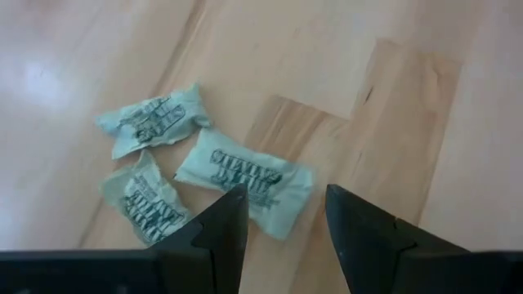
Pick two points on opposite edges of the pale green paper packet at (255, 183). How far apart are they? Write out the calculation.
Real size ≈ 5.9 cm
Edges: (193, 149), (301, 209)
Size in pixels = √((301 − 193)² + (209 − 149)²) = 124 px
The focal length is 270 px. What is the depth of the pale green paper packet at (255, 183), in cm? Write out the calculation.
Distance from the camera = focal length × real size ÷ size in pixels = 270 × 5.9 ÷ 124 = 12.8 cm
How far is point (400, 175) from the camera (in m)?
0.122
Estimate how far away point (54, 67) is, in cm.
14.7
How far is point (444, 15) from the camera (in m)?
0.140
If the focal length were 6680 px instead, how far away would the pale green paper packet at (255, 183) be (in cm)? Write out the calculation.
Distance from the camera = focal length × real size ÷ size in pixels = 6680 × 5.9 ÷ 124 = 317.8 cm
